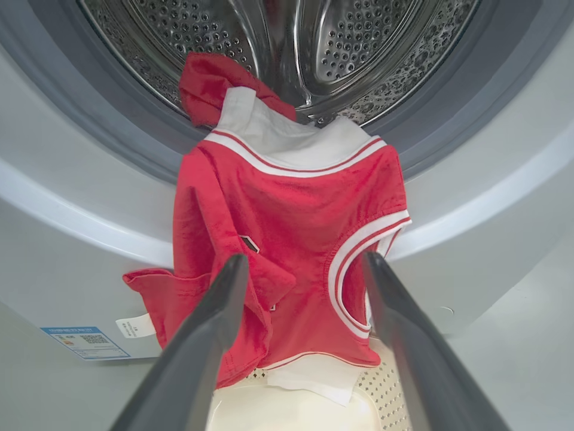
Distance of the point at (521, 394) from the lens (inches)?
17.5
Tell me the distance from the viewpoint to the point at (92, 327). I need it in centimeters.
32.7
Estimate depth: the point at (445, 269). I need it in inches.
11.4
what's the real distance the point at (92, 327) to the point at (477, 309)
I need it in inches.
18.8
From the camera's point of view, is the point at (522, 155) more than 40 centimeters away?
no
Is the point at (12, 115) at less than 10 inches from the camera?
yes
